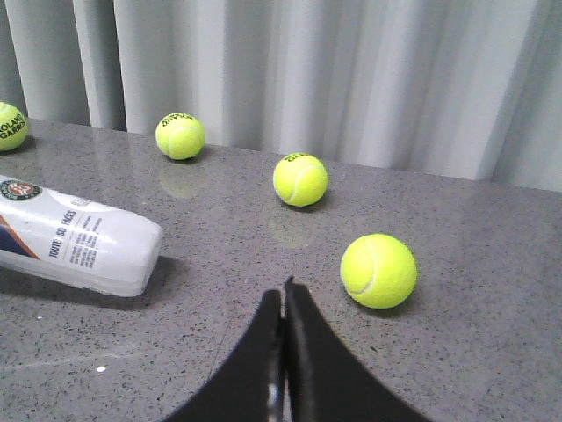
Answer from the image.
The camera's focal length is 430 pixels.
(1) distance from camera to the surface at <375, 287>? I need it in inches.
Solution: 14.5 in or so.
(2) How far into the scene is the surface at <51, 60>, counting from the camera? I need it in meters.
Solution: I'd say 0.705 m.
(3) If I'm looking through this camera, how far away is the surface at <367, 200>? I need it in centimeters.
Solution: I'd estimate 57.6 cm.
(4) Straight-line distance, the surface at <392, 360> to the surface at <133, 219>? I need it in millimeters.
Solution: They're about 246 mm apart.
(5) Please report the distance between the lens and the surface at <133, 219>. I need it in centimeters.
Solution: The depth is 37.4 cm.
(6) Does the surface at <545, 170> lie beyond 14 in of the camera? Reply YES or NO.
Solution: YES
